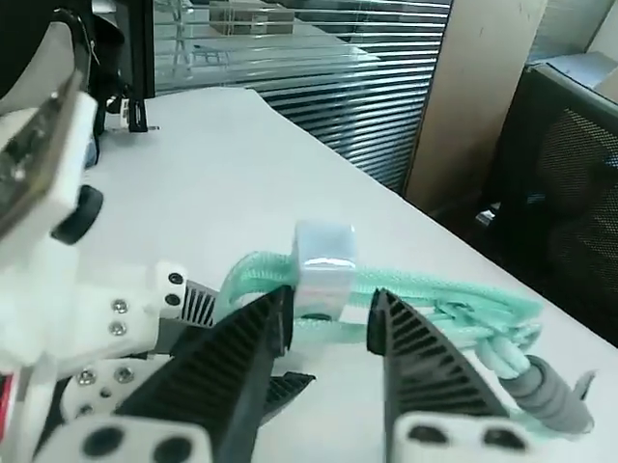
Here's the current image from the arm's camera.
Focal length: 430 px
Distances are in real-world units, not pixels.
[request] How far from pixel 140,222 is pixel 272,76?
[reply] It comes to 45.9 centimetres.
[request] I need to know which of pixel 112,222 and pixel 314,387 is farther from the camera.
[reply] That would be pixel 112,222.
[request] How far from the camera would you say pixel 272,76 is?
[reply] Close to 79.4 centimetres.
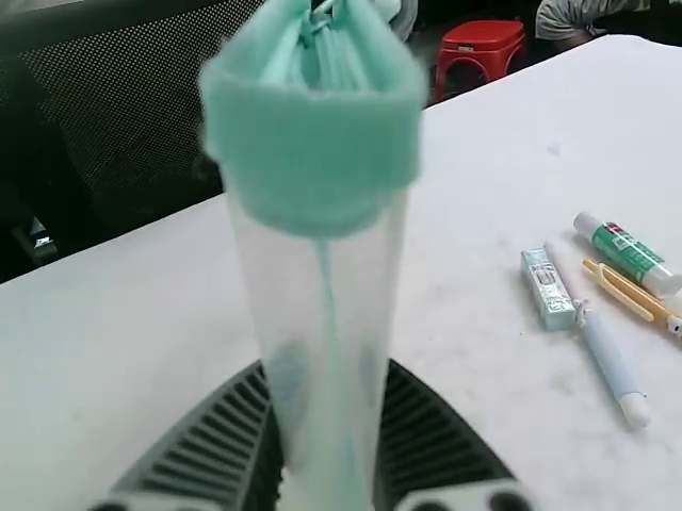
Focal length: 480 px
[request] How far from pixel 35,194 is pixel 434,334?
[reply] It comes to 51.9 centimetres.
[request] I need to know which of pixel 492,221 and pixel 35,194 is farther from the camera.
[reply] That would be pixel 35,194.
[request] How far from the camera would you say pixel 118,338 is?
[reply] Close to 34.1 centimetres.
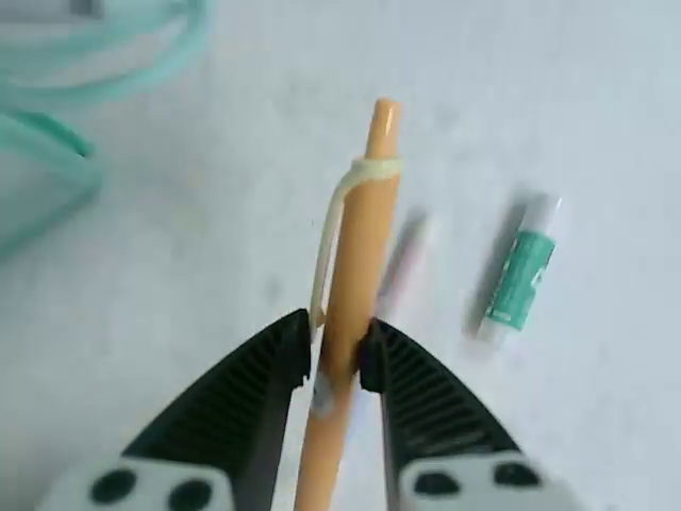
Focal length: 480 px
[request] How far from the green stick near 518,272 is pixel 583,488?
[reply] It comes to 12.4 centimetres.
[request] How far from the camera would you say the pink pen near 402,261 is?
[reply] Close to 24.1 centimetres.
